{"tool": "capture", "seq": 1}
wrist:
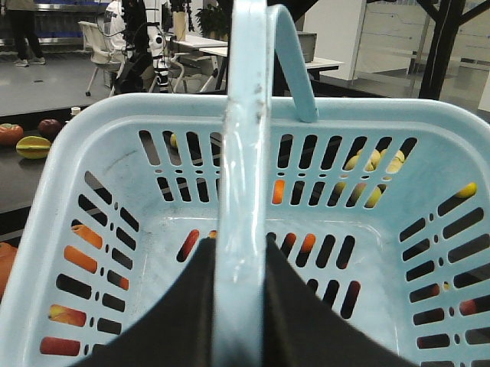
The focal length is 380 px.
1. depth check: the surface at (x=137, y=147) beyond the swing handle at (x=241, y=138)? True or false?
True.
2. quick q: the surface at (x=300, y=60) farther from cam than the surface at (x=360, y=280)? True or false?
False.
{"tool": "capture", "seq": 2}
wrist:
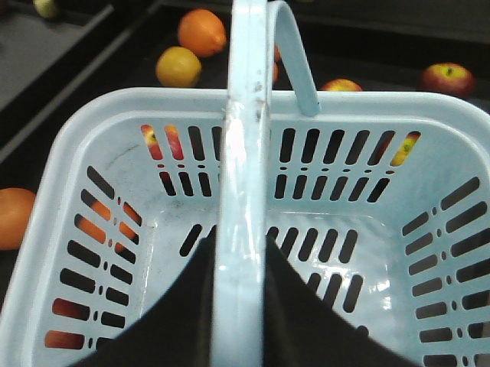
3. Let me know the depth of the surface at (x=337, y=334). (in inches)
2.6
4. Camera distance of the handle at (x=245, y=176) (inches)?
4.1
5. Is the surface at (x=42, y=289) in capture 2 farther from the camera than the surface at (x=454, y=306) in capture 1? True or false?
False.
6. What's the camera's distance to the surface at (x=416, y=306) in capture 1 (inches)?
11.1
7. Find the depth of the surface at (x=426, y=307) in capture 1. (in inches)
10.7
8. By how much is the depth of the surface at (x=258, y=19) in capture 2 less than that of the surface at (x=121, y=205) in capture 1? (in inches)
7.1
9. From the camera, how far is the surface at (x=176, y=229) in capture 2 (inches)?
13.7
